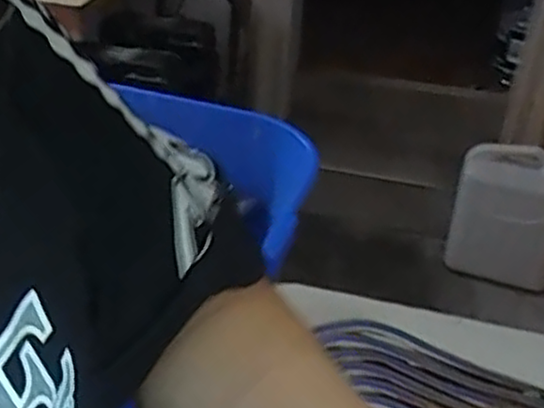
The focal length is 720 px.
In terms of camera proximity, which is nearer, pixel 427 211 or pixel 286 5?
pixel 286 5

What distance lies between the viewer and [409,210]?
2.137m

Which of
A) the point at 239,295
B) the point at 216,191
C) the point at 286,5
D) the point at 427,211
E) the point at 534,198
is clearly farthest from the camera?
the point at 427,211

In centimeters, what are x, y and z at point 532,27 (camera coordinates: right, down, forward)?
(69.9, -47.4, 196.5)

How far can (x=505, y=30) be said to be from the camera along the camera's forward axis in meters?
2.092

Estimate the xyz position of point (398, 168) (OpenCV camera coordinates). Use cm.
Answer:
(39.1, -10.9, 223.5)

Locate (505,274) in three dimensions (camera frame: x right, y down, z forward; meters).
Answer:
(0.576, 0.173, 1.799)

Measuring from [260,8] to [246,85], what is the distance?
0.708 ft

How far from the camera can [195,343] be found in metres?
0.345

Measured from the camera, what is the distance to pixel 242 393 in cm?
31.4

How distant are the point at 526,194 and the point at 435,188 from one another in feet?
1.294

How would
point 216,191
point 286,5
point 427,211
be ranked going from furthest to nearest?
point 427,211 → point 286,5 → point 216,191

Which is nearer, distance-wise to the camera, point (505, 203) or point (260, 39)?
point (505, 203)

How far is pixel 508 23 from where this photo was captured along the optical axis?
2076 millimetres

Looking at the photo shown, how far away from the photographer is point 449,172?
6.833 feet

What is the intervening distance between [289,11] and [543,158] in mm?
739

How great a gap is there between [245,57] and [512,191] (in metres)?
0.790

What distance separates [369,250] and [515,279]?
0.466 m

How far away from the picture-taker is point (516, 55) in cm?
203.9

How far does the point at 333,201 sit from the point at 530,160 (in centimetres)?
72.7

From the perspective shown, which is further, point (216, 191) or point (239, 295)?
point (216, 191)

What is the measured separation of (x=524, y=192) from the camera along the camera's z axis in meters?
1.701

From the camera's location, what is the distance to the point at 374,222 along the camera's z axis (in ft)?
7.220
